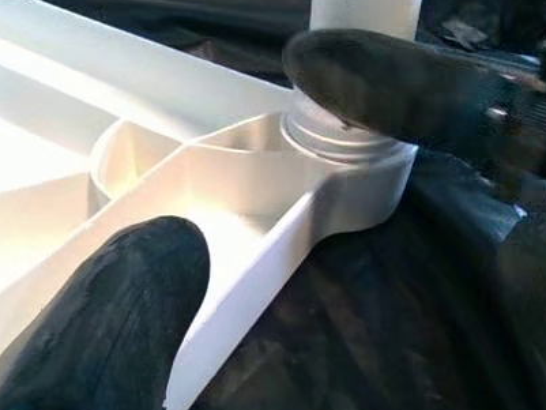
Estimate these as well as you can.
Prompt: Which is the closer of the two, pixel (421, 369) or pixel (91, 395)?
Response: pixel (91, 395)

Prompt: How far apart are pixel (421, 369) and pixel (372, 49) in real space, point to point? [millimetres] Number only.
Response: 97

Prompt: Looking at this photo, what's the depth of pixel (157, 289)? [millimetres] Number only.
Response: 78

Prompt: Tell me the distance from the viewpoint to pixel (281, 369). [millimetres] Number only.
Response: 169

Prompt: I need to know if pixel (372, 49) is closer than 200 mm to the camera. (yes/no)
Response: yes

